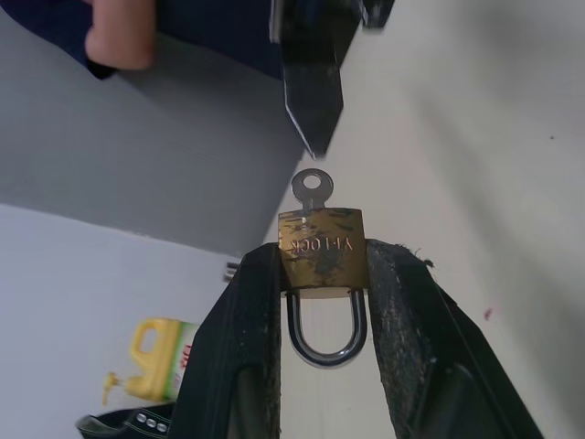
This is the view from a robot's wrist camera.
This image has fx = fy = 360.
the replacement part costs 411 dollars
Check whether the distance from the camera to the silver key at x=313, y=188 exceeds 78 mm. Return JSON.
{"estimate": true}
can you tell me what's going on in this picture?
a dark two-fingered gripper is holding a brass padlock with a key in it over a pale surface, with another dark pointed tool near the key and part of a person at the top.
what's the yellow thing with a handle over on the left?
a plastic jug or bottle
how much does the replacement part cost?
411 dollars
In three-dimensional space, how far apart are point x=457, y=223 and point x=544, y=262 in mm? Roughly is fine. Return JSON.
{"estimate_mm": 67}
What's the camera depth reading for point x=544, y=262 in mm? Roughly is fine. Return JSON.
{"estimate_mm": 159}
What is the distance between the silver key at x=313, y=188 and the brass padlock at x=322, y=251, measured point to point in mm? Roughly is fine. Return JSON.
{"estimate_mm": 25}
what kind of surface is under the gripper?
a plain, pale surface
